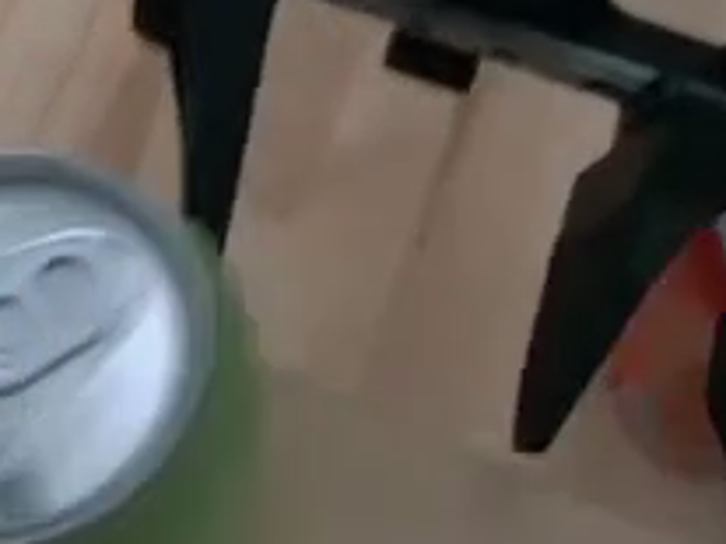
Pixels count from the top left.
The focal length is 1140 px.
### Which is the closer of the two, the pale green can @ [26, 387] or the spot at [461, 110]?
For the pale green can @ [26, 387] versus the spot at [461, 110], closer to the camera is the pale green can @ [26, 387].

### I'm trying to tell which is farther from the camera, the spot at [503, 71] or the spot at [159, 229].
Comparing how far the spot at [503, 71] and the spot at [159, 229] are from the camera, the farther is the spot at [503, 71].

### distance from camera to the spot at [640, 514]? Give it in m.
The range from the camera to the spot at [640, 514] is 0.40 m.

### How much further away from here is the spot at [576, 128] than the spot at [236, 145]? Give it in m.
Behind the spot at [236, 145], at a greater camera distance, sits the spot at [576, 128], by 0.25 m.

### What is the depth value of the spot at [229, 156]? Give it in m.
Measured from the camera, the spot at [229, 156] is 0.21 m away.

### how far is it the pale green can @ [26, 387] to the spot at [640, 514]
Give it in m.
The distance from the pale green can @ [26, 387] to the spot at [640, 514] is 0.30 m.

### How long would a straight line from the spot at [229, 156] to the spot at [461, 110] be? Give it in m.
The estimated distance from the spot at [461, 110] to the spot at [229, 156] is 0.27 m.

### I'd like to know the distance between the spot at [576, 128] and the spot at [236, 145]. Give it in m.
As the crow flies, the spot at [576, 128] to the spot at [236, 145] is 0.28 m.

